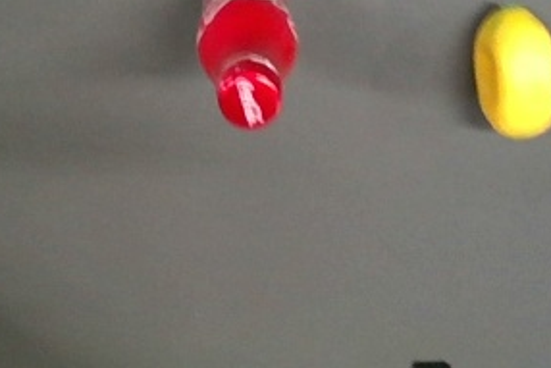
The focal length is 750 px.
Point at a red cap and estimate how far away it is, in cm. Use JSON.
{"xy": [249, 87], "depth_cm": 30.5}
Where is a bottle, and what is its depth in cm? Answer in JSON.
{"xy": [245, 39], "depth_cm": 33.3}
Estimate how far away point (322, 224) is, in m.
0.54
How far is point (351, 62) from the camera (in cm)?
49.2
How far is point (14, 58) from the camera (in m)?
0.49
